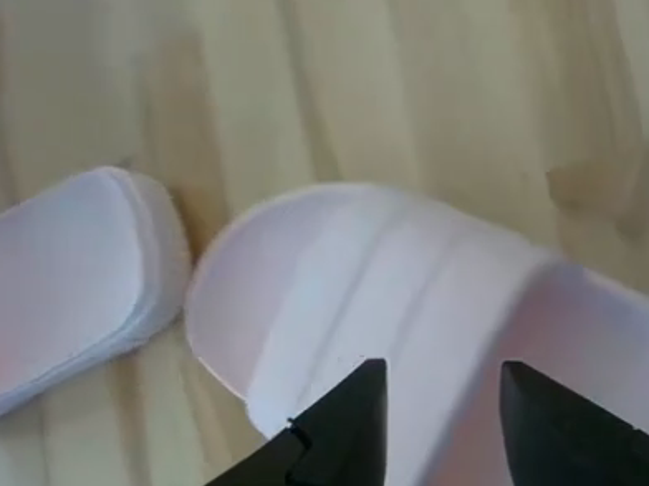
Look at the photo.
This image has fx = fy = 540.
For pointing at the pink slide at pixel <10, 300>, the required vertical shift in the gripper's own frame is down.
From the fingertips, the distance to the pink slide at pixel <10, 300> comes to 26.8 cm.
